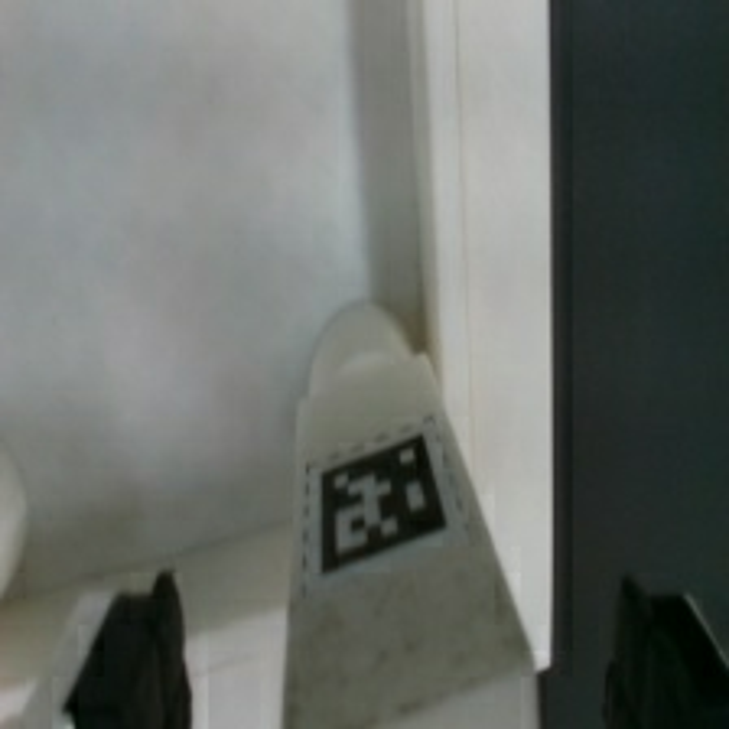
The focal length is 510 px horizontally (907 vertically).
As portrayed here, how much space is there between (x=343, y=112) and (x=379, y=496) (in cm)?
7.0

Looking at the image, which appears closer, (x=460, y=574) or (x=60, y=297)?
(x=460, y=574)

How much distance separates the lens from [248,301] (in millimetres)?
145

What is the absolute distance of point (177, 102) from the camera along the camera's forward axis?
134 millimetres

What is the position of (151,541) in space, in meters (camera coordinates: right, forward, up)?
(-0.065, 0.153, -0.031)

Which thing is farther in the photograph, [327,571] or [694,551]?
[694,551]

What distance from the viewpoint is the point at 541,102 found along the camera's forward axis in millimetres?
117

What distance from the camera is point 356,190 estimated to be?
0.143 metres

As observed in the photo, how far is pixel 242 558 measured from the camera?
0.488 ft

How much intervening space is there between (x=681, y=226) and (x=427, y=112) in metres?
0.093

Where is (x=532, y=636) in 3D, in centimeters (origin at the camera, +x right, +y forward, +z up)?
(4.6, 14.5, -4.4)

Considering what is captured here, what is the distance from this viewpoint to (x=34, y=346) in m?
0.141

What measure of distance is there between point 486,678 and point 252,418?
0.101 meters

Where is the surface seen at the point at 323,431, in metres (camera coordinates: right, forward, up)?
(-0.010, 0.111, -0.009)

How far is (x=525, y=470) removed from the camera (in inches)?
5.28

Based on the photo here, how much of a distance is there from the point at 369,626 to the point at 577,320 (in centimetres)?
11.2

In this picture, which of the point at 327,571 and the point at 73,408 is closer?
the point at 327,571

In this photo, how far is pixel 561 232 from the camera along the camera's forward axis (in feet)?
0.508

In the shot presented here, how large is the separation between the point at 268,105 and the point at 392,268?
0.138 feet

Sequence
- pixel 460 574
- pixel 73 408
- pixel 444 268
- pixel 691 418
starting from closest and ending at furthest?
1. pixel 460 574
2. pixel 444 268
3. pixel 73 408
4. pixel 691 418

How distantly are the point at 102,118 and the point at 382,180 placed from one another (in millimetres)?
73

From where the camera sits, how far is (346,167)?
0.464 ft

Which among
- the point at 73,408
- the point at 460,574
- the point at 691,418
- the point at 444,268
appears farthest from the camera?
the point at 691,418
